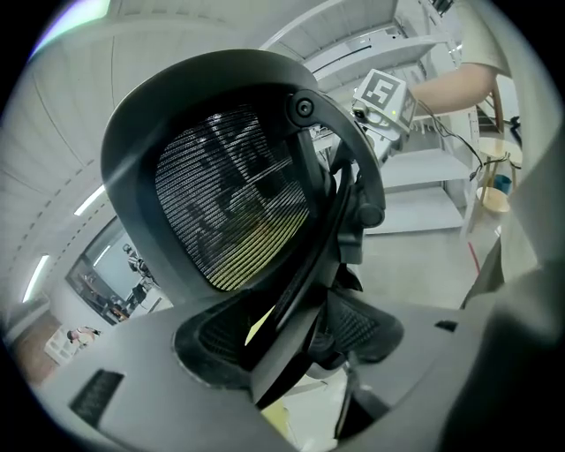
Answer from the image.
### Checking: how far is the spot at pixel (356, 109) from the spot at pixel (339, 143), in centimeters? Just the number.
7.1

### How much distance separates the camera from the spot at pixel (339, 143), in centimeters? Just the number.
22.8

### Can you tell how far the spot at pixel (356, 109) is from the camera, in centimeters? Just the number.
16.6

